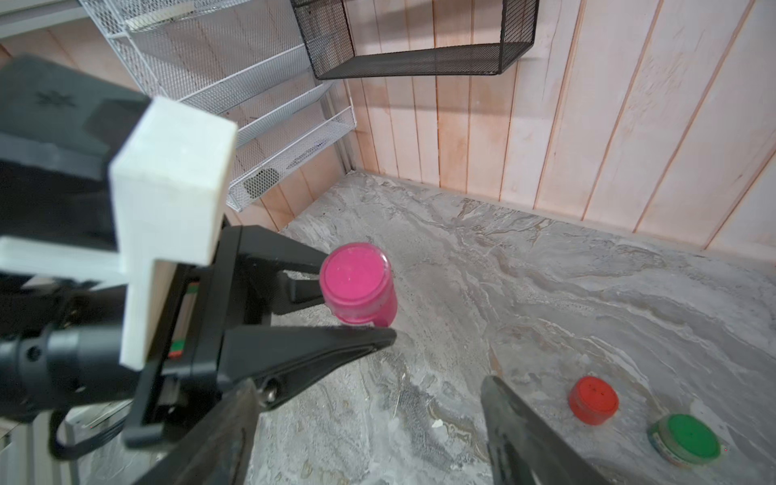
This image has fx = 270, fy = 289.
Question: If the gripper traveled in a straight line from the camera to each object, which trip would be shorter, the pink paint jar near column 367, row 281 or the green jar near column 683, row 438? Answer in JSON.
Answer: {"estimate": "the pink paint jar"}

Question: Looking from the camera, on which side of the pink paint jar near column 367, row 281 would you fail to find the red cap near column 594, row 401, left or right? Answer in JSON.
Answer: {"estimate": "left"}

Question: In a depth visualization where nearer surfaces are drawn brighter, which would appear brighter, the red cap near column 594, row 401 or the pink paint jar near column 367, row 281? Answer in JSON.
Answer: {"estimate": "the pink paint jar"}

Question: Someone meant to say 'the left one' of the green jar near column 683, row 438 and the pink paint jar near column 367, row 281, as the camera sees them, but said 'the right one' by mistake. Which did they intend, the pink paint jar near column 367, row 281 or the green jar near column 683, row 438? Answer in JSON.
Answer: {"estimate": "the pink paint jar"}

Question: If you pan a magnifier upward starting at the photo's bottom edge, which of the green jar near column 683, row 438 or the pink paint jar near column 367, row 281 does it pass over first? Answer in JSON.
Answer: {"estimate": "the green jar"}

